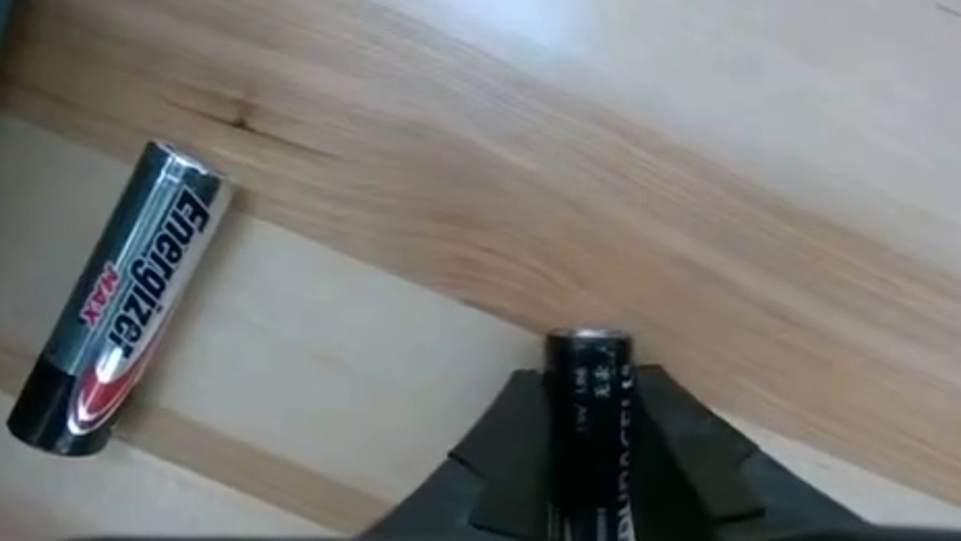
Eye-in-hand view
- A box must be placed so both the black-and-copper battery at (589, 471) and the silver battery at (123, 299) are to its left in the image. Which one should it sit just beside, the silver battery at (123, 299) or the black-and-copper battery at (589, 471)?
- The black-and-copper battery.
- Would moving the gripper rightward in the image take it from the black-and-copper battery at (589, 471) toward the silver battery at (123, 299)?
- No.
